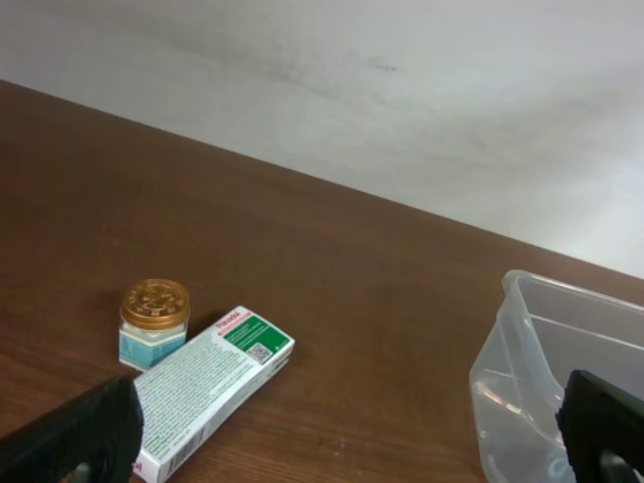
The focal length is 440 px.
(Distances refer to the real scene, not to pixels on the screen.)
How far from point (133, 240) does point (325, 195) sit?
26.2 cm

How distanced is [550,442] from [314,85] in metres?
0.50

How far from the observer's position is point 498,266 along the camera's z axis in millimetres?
539

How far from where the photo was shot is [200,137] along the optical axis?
64.9 centimetres

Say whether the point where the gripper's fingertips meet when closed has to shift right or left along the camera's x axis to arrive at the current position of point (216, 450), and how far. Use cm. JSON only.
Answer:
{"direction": "left", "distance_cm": 6.7}

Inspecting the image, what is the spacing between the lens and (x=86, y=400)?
8.2cm

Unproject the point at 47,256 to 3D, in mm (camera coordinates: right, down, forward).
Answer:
(-218, 12, 363)

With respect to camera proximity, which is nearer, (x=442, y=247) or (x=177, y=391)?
(x=177, y=391)

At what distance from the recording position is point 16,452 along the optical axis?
2.60 inches

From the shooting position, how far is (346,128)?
1.977 ft

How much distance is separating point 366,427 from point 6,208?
36.4 centimetres

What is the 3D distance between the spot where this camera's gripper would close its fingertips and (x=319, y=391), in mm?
226

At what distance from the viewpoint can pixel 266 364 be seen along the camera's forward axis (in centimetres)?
28.3

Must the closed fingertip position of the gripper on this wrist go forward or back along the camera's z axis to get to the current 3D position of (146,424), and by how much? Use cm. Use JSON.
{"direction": "forward", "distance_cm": 13.5}

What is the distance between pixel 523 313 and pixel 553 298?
57 millimetres

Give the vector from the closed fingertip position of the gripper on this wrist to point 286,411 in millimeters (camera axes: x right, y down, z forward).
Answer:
(-30, 78, 194)

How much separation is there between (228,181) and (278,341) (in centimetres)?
30.6

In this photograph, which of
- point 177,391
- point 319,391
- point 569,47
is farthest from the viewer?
point 569,47

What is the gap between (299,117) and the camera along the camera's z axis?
0.61 meters

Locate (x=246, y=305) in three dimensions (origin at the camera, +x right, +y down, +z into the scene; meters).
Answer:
(-0.062, 0.053, 0.368)

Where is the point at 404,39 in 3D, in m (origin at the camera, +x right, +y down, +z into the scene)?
(0.104, -0.253, 0.538)

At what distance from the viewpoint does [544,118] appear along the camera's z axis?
548 mm

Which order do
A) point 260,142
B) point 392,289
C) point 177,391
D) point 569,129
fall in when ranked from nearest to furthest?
point 177,391
point 392,289
point 569,129
point 260,142

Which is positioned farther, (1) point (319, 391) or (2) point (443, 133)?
(2) point (443, 133)

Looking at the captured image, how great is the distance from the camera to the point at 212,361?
0.27 metres

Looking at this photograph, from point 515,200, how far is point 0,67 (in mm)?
761

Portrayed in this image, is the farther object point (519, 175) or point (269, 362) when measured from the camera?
point (519, 175)
